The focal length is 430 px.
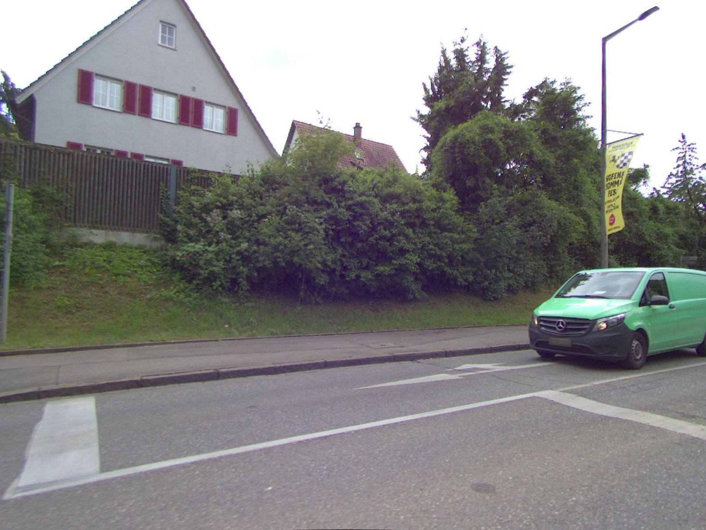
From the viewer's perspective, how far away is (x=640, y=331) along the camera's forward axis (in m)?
7.96

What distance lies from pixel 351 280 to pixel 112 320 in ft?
20.4

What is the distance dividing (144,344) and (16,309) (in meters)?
2.84

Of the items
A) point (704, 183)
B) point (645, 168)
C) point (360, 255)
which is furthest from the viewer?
point (704, 183)

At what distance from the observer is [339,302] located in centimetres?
1241

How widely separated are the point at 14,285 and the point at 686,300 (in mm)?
14015

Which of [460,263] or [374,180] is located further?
[460,263]

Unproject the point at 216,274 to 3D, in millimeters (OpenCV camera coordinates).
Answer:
(-3465, 220, 11013)

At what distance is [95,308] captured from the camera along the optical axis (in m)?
9.25

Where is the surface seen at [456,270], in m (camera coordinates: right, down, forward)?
(3.45, 0.18, 14.61)

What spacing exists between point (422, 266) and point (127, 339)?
8891 millimetres

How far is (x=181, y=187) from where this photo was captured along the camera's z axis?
1273cm

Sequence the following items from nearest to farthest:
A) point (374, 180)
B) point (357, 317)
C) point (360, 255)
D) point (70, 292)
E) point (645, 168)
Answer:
point (70, 292) < point (357, 317) < point (360, 255) < point (374, 180) < point (645, 168)

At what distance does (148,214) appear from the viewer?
12289mm

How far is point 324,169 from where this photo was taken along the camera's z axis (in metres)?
12.5

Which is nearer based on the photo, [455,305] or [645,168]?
[455,305]

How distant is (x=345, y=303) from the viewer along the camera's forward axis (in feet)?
40.8

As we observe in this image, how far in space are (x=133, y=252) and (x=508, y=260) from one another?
42.9ft

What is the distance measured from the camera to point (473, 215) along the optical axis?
1732cm

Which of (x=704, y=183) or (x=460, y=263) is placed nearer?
(x=460, y=263)

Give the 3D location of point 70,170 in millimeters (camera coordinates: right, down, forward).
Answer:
(-7414, -2385, 11337)

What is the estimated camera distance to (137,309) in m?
9.44

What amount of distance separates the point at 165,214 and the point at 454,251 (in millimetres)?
9040
